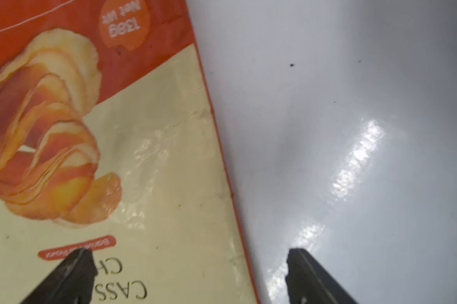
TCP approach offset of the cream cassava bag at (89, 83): 2.6 in
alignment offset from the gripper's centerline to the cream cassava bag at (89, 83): Left 2.1 in, up 1.6 in
